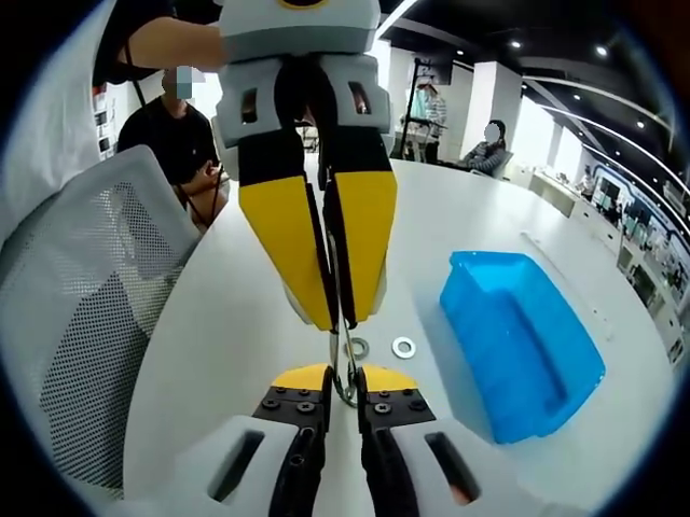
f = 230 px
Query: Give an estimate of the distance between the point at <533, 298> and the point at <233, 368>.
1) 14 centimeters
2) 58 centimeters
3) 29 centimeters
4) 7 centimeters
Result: 3) 29 centimeters
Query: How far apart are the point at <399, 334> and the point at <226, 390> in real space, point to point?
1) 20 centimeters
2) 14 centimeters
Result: 2) 14 centimeters
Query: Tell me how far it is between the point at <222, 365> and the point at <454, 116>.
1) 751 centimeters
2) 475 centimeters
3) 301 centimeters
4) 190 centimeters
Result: 2) 475 centimeters
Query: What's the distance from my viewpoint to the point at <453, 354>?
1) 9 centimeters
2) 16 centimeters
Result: 2) 16 centimeters
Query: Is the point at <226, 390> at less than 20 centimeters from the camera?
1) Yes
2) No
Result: 1) Yes
